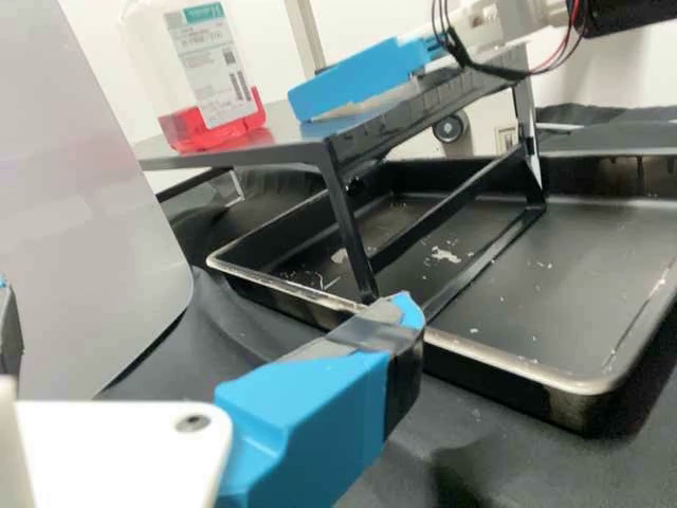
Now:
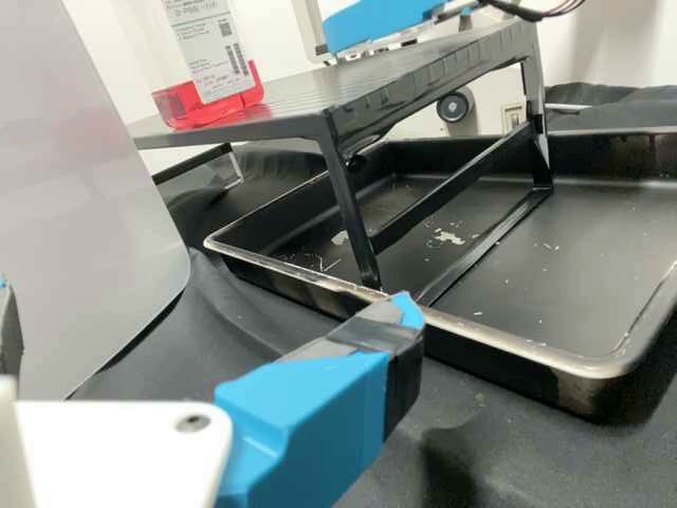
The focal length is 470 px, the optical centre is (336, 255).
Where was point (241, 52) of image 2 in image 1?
[244, 79]
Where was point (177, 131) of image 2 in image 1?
[182, 155]
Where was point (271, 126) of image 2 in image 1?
[273, 151]
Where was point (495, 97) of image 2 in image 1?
[489, 119]
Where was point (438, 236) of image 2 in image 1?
[435, 254]
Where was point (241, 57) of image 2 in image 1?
[244, 84]
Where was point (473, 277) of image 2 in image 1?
[469, 295]
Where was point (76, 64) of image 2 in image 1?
[85, 90]
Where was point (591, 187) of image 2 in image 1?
[583, 207]
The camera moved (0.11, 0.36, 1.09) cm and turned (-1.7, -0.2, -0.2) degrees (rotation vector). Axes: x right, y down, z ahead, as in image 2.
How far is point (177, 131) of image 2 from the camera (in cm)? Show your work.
Same point in image 1: (182, 155)
Lens distortion: small
Corrected for the turn = (182, 155) rotated by (1.7, 0.2, 0.2) degrees = (183, 140)
Shift in y = 140 - 131 = 9 px, too small to triangulate
Depth by eye ~ 38.2 cm
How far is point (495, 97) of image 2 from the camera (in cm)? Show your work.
Same point in image 1: (489, 119)
Lens distortion: small
Corrected for the turn = (489, 119) rotated by (1.7, 0.2, 0.2) degrees = (493, 104)
Shift in y = 104 - 97 = 7 px, too small to triangulate
Depth by eye ~ 53.8 cm
